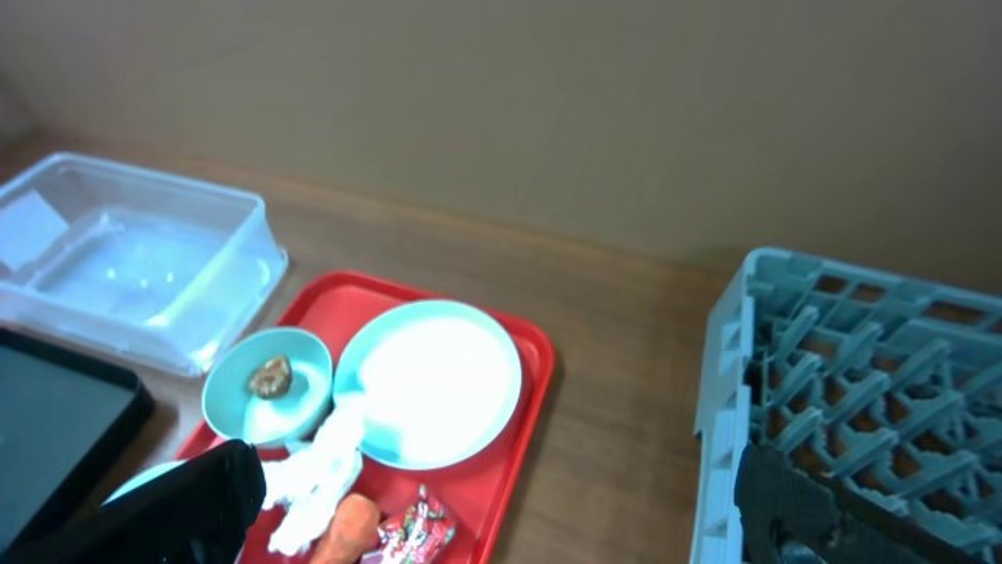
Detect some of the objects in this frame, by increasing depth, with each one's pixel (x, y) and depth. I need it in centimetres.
1. brown food piece: [353, 530]; 40.1 cm
2. crumpled white tissue: [312, 481]; 41.9 cm
3. light blue crate: [890, 384]; 47.6 cm
4. light blue bowl: [230, 409]; 48.8 cm
5. brown food piece: [273, 379]; 49.4 cm
6. black tray: [66, 415]; 50.3 cm
7. light blue plate: [437, 381]; 51.8 cm
8. red tray: [335, 306]; 58.5 cm
9. clear plastic container: [165, 271]; 62.5 cm

